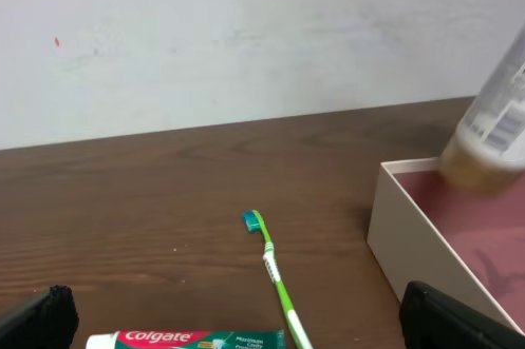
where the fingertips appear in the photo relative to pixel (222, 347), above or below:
above
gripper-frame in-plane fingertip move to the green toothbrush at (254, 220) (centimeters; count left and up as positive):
(-3, -13)
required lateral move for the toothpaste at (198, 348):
left
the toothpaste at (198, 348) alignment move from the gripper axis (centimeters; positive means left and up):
(2, -14)
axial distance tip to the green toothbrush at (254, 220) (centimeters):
25
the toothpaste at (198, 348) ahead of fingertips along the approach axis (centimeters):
10
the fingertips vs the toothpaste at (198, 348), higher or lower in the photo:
higher
